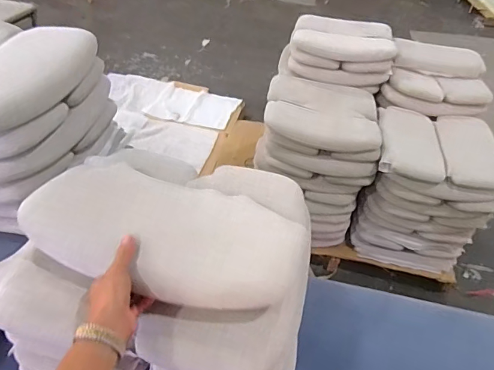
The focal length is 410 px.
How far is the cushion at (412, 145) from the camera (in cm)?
162.3
